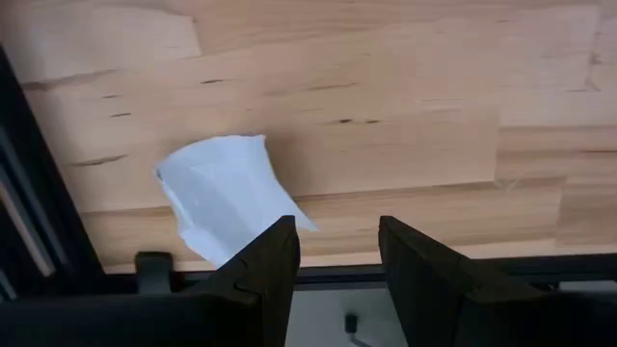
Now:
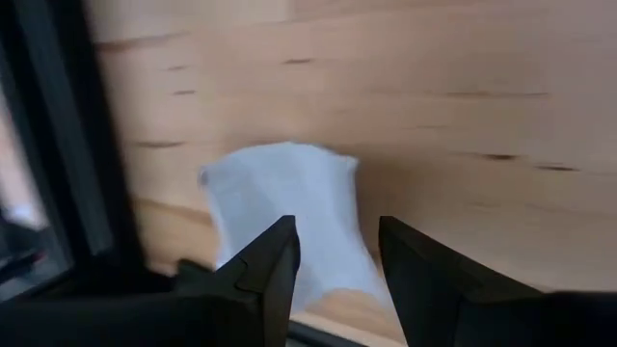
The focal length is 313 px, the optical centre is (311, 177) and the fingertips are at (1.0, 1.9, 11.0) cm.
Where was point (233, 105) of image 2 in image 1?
[165, 118]
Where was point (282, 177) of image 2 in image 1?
[217, 162]
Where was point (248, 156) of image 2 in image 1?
[188, 152]
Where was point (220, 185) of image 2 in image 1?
[172, 178]
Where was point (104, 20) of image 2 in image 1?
[23, 64]
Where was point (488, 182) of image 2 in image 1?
[342, 136]
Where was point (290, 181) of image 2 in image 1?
[224, 163]
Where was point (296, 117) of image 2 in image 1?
[216, 119]
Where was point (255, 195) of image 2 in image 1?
[199, 178]
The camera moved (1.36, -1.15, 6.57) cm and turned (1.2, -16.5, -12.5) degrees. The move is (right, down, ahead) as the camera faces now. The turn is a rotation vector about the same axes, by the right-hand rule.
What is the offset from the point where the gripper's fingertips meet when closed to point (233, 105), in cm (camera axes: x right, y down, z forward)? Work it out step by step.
Same point in image 1: (165, 118)
Lens distortion: small
With the camera's turn undone = (165, 118) rotated by (-1.2, 16.5, 12.5) degrees = (278, 111)
Shift in x = 278 - 233 = 45 px
Pixels from centre = 278 - 311 = -33 px
Depth = (focal length * move right - pixels from centre * move ahead) / shift = (313 * 1.36 - (-33) * 6.57) / 45 = (425.68 - (-216.81)) / 45 = 642.49 / 45 = 14.3 cm
Right of the camera = (x - centre x) * depth / focal length = (233 - 311) * 14.3 / 313 = -3.6 cm
Down from the camera = (y - centre y) * depth / focal length = (105 - 177) * 14.3 / 313 = -3.3 cm
Offset = (right, down, depth) - fingertips = (-3.6, -3.3, 14.3) - (1.0, 1.9, 11.0) = (-4.6, -5.2, 3.3) cm
Between the fingers? no
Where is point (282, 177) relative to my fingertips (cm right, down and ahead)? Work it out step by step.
Same point in image 1: (217, 162)
Lens distortion: small
With the camera's turn undone = (217, 162) rotated by (-1.2, 16.5, 12.5) degrees = (314, 159)
Shift in x = 314 - 282 = 32 px
Pixels from centre = 314 - 311 = 3 px
Depth = (focal length * move right - pixels from centre * move ahead) / shift = (313 * 1.36 - 3 * 6.57) / 32 = (425.68 - 19.71) / 32 = 405.97 / 32 = 12.7 cm
Right of the camera = (x - centre x) * depth / focal length = (282 - 311) * 12.7 / 313 = -1.2 cm
Down from the camera = (y - centre y) * depth / focal length = (177 - 177) * 12.7 / 313 = 0.0 cm
Offset = (right, down, depth) - fingertips = (-1.2, 0.0, 12.7) - (1.0, 1.9, 11.0) = (-2.2, -1.9, 1.7) cm
Between the fingers? no
